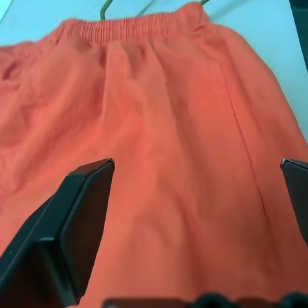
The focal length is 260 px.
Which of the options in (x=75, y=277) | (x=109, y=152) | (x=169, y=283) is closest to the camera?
(x=75, y=277)

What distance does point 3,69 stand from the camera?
0.845ft

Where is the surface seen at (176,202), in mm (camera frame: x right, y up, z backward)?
(14, -30, -156)

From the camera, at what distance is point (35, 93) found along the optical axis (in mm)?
221

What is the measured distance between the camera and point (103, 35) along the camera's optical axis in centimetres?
24.2

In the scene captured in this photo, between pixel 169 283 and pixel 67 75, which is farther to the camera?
pixel 67 75

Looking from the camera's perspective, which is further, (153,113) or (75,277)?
(153,113)

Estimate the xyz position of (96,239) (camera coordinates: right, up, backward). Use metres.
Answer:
(-0.018, -0.027, -0.082)

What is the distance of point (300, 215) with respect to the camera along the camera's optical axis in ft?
0.29

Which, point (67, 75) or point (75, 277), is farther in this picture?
point (67, 75)

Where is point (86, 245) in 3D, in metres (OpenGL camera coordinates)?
(-0.019, -0.026, -0.075)

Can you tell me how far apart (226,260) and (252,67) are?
5.54 inches

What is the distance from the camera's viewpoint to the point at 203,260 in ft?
0.47

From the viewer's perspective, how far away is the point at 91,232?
0.08m

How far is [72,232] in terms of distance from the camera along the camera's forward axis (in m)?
0.07

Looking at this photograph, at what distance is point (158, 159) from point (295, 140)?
3.52 inches

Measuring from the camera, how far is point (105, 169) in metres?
0.09

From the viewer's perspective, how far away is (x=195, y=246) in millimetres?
146

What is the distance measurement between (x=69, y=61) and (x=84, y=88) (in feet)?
0.10

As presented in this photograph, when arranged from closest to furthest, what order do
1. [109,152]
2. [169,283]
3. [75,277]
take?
[75,277], [169,283], [109,152]

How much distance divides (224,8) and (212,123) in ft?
0.49

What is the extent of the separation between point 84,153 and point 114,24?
0.13 metres

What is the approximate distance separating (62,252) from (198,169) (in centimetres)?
11.3
